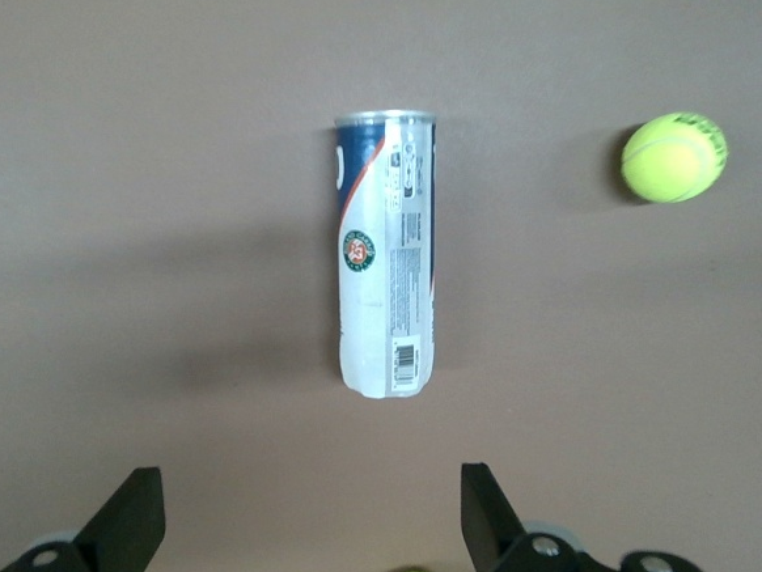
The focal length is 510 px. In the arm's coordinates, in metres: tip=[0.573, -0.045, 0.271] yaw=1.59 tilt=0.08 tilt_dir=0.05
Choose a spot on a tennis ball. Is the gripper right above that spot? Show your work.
Tennis ball: pixel (676, 155)
Where the gripper would land: (329, 294)
Error right in the picture ≈ 0.254 m
Error up in the picture ≈ 0.110 m
Picture right, in the arm's axes = (cos(yaw), sin(yaw)) = (cos(1.59), sin(1.59)) = (-0.019, 1.000)
Picture up, in the arm's axes = (-sin(yaw), cos(yaw)) = (-1.000, -0.019)
Move = error right * picture right + error up * picture up = 0.254 * (-0.019, 1.000) + 0.110 * (-1.000, -0.019) = (-0.115, 0.252) m
Goal = tip + move = (0.573, -0.045) + (-0.115, 0.252) = (0.458, 0.207) m
Length of the move = sqrt((-0.115)^2 + 0.252^2) = 0.277 m
Lined up (within 0.02 m)? 0.277 >= 0.02, so no
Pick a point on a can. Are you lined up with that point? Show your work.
Can: pixel (385, 145)
Where the gripper would land: (329, 294)
Error right in the picture ≈ 0.041 m
Error up in the picture ≈ 0.117 m
Picture right, in the arm's axes = (cos(yaw), sin(yaw)) = (cos(1.59), sin(1.59)) = (-0.019, 1.000)
Picture up, in the arm's axes = (-sin(yaw), cos(yaw)) = (-1.000, -0.019)
Move = error right * picture right + error up * picture up = 0.041 * (-0.019, 1.000) + 0.117 * (-1.000, -0.019) = (-0.118, 0.039) m
Goal = tip + move = (0.573, -0.045) + (-0.118, 0.039) = (0.455, -0.006) m
Length of the move = sqrt((-0.118)^2 + 0.039^2) = 0.124 m
Lined up (within 0.02 m)? 0.124 >= 0.02, so no
